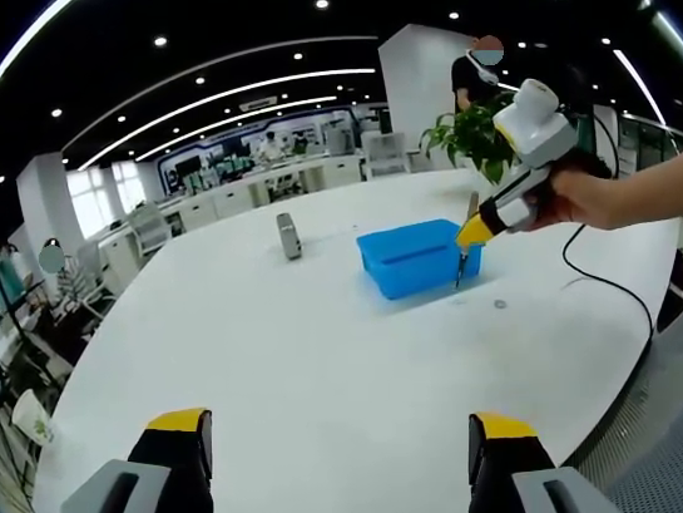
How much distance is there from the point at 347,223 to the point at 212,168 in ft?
17.487

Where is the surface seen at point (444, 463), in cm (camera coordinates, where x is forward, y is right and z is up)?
(13.9, 7.7, -14.9)

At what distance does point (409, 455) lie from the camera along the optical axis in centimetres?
15.2

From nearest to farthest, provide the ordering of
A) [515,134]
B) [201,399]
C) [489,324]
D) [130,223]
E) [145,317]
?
[515,134]
[201,399]
[489,324]
[145,317]
[130,223]

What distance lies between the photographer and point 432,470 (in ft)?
0.446

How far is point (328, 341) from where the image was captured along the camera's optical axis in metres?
0.288

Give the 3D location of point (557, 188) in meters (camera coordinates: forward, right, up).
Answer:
(0.178, 0.196, 0.069)

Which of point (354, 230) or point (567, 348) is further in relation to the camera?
point (354, 230)

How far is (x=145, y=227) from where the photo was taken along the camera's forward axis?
2.268m

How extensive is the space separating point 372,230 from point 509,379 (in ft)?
1.420

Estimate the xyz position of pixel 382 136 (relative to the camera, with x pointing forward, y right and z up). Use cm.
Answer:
(278.4, 46.3, 138.5)

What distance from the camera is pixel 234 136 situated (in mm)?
4835

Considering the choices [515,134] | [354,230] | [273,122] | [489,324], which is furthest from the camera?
[273,122]

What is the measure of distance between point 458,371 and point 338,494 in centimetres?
15.4

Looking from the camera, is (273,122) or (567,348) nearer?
(567,348)

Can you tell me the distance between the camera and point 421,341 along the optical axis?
0.262 metres

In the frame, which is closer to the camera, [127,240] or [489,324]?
[489,324]

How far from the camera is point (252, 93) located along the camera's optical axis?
4.338 meters

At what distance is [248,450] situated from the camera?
0.563 ft

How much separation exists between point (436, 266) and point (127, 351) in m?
0.512

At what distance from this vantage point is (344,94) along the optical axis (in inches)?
188.24

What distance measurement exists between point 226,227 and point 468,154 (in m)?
0.827

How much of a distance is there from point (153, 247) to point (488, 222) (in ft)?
9.975
